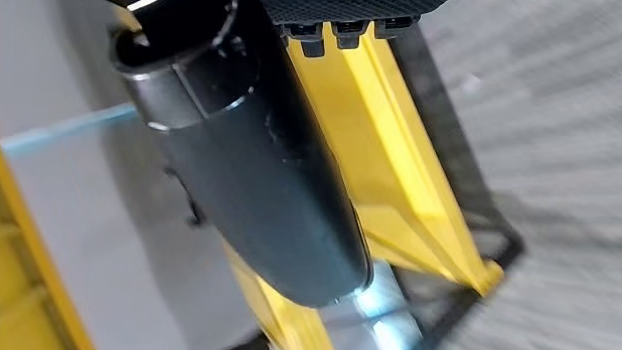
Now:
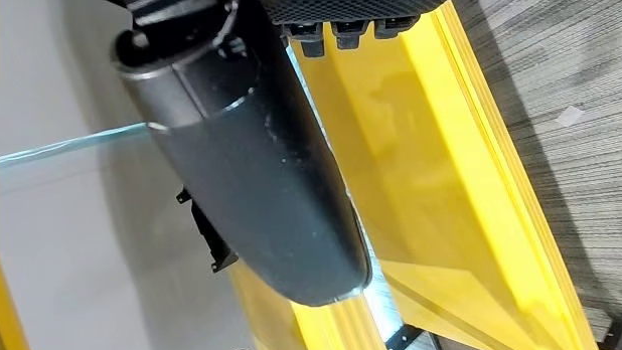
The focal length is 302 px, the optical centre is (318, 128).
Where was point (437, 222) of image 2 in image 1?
[370, 174]
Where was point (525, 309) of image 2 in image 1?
[429, 235]
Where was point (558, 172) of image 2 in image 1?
[466, 129]
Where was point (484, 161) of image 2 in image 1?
[393, 122]
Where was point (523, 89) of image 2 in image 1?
[439, 61]
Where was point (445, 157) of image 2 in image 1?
[370, 121]
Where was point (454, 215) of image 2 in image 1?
[380, 167]
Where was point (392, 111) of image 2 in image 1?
[333, 84]
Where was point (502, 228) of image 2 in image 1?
[409, 174]
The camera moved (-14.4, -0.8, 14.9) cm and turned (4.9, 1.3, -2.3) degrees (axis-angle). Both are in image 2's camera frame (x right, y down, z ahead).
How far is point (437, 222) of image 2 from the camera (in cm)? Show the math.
In image 1: (370, 174)
Lens distortion: small
With the camera's turn undone = (370, 174) rotated by (-4.9, -1.3, 2.3) degrees = (361, 203)
Disparity in x = 361 − 437 = -76 px
Pixels from centre = 361 − 318 = 43 px
Depth = (focal length × move right − pixels from centre × move ahead) / disparity = (302 × (-14.4) − 43 × 14.9) / (-76) = (-4348.8 − 640.7) / (-76) = -4989.5 / (-76) = 65.7 cm
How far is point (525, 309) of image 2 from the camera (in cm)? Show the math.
In image 1: (429, 235)
Lens distortion: small
With the camera's turn undone = (429, 235) rotated by (-4.9, -1.3, 2.3) degrees = (420, 268)
Disparity in x = 420 − 525 = -105 px
Pixels from centre = 420 − 318 = 102 px
Depth = (focal length × move right − pixels from centre × move ahead) / disparity = (302 × (-14.4) − 102 × 14.9) / (-105) = (-4348.8 − 1519.8) / (-105) = -5868.6 / (-105) = 55.9 cm
